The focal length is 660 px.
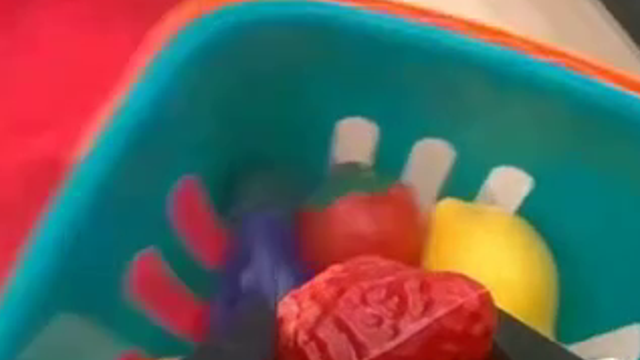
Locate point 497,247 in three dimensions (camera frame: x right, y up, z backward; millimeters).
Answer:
(58, -22, -214)

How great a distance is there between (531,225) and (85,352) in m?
0.15

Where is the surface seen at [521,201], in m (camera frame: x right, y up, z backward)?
(0.068, -0.007, -0.222)

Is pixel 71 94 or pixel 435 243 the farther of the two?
pixel 71 94

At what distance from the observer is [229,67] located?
0.19 metres

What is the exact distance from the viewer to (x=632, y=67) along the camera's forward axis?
30.5 cm

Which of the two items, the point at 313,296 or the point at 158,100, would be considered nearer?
the point at 313,296

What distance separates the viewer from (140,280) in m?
0.19

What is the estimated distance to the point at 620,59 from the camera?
1.009 ft

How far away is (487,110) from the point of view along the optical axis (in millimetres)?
205

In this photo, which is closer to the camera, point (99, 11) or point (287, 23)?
point (287, 23)

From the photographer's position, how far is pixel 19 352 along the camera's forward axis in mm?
137

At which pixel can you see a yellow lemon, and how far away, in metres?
(493, 257), 0.213 metres

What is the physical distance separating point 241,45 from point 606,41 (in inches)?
7.85

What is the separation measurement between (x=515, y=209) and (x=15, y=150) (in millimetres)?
191

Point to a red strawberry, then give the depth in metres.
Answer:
[382, 358], 0.086 metres

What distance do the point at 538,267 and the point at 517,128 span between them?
0.05 m

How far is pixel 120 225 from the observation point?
0.17m

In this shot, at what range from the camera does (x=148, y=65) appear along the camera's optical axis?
16.8 centimetres
